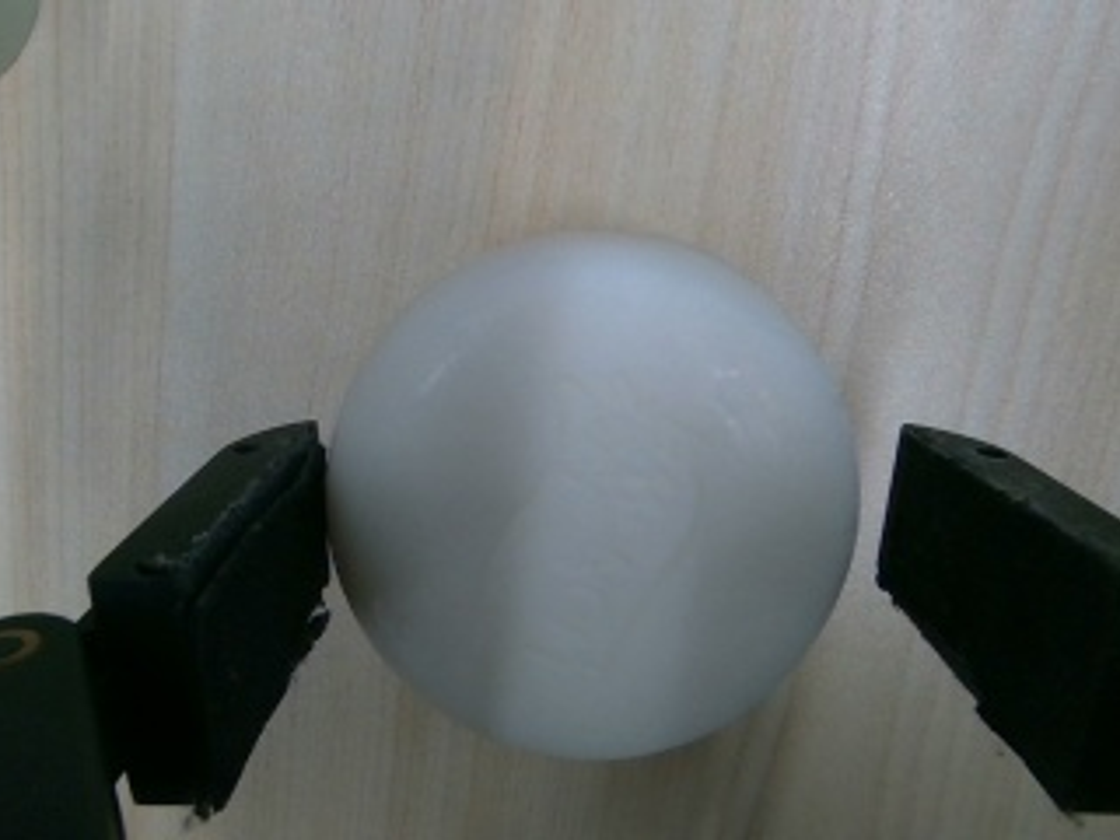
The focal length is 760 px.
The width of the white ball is 5.8 centimeters.
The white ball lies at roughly 8.3 centimeters from the camera.
